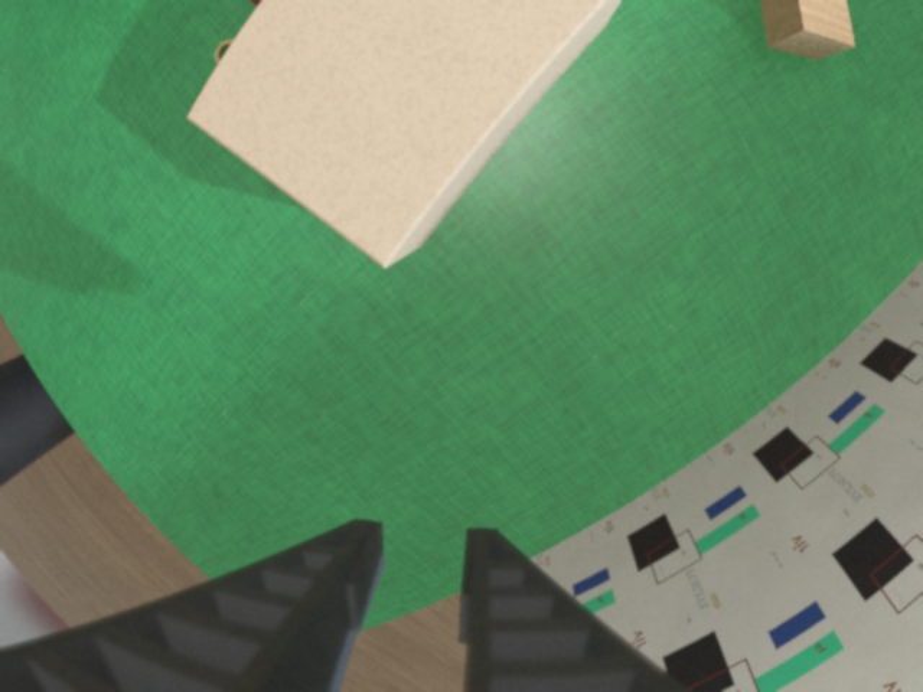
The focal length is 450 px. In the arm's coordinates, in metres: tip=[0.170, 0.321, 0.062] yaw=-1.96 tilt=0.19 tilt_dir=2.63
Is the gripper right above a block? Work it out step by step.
Block: pixel (808, 26)
Where the gripper would land: (459, 384)
Offset right in the picture ≈ 0.108 m
Offset up in the picture ≈ 0.131 m
Picture right, in the arm's axes = (cos(yaw), sin(yaw)) = (cos(-1.96), sin(-1.96)) = (-0.379, -0.925)
Picture up, in the arm's axes = (-sin(yaw), cos(yaw)) = (0.925, -0.379)
Move = offset right * picture right + offset up * picture up = 0.108 * (-0.379, -0.925) + 0.131 * (0.925, -0.379) = (0.080, -0.150) m
Target = tip + move = (0.170, 0.321) + (0.080, -0.150) = (0.250, 0.171) m
Distance to move = sqrt(0.080^2 + (-0.150)^2) = 0.170 m
Lined up (within 0.02 m)? 0.170 >= 0.02, so no
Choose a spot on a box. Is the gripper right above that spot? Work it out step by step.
Box: pixel (387, 101)
Where the gripper would land: (459, 384)
Offset right in the picture ≈ -0.012 m
Offset up in the picture ≈ 0.084 m
Picture right, in the arm's axes = (cos(yaw), sin(yaw)) = (cos(-1.96), sin(-1.96)) = (-0.379, -0.925)
Picture up, in the arm's axes = (-sin(yaw), cos(yaw)) = (0.925, -0.379)
Move = offset right * picture right + offset up * picture up = -0.012 * (-0.379, -0.925) + 0.084 * (0.925, -0.379) = (0.082, -0.021) m
Target = tip + move = (0.170, 0.321) + (0.082, -0.021) = (0.252, 0.300) m
Distance to move = sqrt(0.082^2 + (-0.021)^2) = 0.085 m
Lined up (within 0.02 m)? 0.085 >= 0.02, so no
